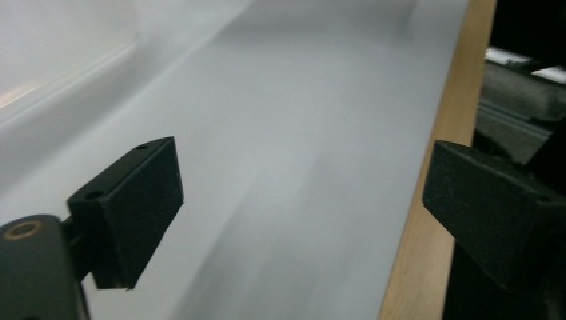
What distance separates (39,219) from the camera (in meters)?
0.064

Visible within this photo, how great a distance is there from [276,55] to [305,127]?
71mm

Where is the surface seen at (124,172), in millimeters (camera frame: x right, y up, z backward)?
(-40, -3, -73)

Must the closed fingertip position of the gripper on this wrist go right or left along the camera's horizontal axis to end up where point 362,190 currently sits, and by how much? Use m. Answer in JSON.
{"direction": "right", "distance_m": 0.034}

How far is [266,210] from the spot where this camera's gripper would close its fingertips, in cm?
4.6

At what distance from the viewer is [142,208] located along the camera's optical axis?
0.077 metres

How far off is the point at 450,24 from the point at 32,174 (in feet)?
1.104

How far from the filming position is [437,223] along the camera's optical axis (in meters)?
0.161

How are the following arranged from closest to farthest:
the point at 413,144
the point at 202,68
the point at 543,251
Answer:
the point at 543,251, the point at 413,144, the point at 202,68

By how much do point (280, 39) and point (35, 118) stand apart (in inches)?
6.69

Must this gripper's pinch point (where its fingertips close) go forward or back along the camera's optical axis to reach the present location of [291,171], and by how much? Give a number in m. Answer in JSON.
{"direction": "forward", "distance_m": 0.050}

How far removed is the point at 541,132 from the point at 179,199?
5.319 ft

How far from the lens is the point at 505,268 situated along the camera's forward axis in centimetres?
6.9

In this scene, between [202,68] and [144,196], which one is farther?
[202,68]

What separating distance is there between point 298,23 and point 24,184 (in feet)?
0.706

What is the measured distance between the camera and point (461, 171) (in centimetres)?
8.3

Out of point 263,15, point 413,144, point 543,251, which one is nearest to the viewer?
point 543,251

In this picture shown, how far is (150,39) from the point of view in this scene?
0.213m

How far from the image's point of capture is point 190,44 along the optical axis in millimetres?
214

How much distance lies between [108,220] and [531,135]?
1.598m

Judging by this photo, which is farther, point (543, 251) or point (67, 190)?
point (67, 190)

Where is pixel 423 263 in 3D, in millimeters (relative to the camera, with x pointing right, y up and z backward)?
(72, -53, -147)

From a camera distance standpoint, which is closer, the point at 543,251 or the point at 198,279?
the point at 543,251

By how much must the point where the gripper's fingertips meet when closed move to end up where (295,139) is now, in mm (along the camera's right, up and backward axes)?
(-2, 15, -63)

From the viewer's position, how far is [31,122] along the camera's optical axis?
0.534 feet

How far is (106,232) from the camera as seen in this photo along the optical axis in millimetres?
65

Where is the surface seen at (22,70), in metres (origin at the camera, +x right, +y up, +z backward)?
(-0.137, 0.047, -0.151)
